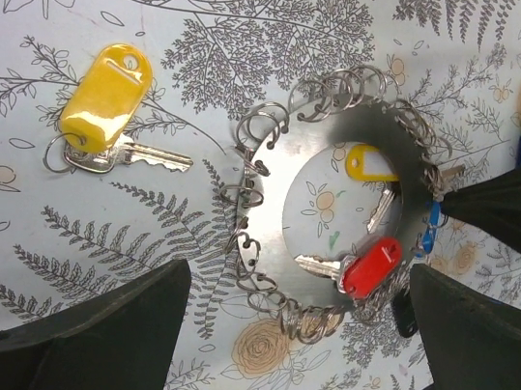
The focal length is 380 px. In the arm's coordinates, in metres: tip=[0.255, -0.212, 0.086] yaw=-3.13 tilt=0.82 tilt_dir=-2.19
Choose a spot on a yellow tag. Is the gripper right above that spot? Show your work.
Yellow tag: at (101, 106)
Going straight down, the gripper lands at: (232, 233)
Error right in the image ~ -0.056 m
Error up in the image ~ 0.064 m
Image right, in the arm's axes = (cos(yaw), sin(yaw)) = (cos(-3.13), sin(-3.13)) = (-1.000, -0.012)
Image up, in the arm's axes = (-sin(yaw), cos(yaw)) = (0.012, -1.000)
Move = error right * image right + error up * image up = -0.056 * (-1.000, -0.012) + 0.064 * (0.012, -1.000) = (0.057, -0.063) m
Target = tip + move = (0.255, -0.212) + (0.057, -0.063) = (0.312, -0.275) m
Distance to move = sqrt(0.057**2 + (-0.063)**2) = 0.085 m
Lined up (within 0.02 m)? 0.085 >= 0.02, so no
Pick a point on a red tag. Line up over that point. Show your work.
Red tag: at (365, 273)
Going straight down, the gripper lands at: (232, 233)
Error right in the image ~ 0.087 m
Error up in the image ~ -0.036 m
Image right, in the arm's axes = (cos(yaw), sin(yaw)) = (cos(-3.13), sin(-3.13)) = (-1.000, -0.012)
Image up, in the arm's axes = (-sin(yaw), cos(yaw)) = (0.012, -1.000)
Move = error right * image right + error up * image up = 0.087 * (-1.000, -0.012) + (-0.036) * (0.012, -1.000) = (-0.087, 0.035) m
Target = tip + move = (0.255, -0.212) + (-0.087, 0.035) = (0.168, -0.177) m
Distance to move = sqrt((-0.087)**2 + 0.035**2) = 0.094 m
Lined up already (within 0.02 m)? 0.094 >= 0.02, so no
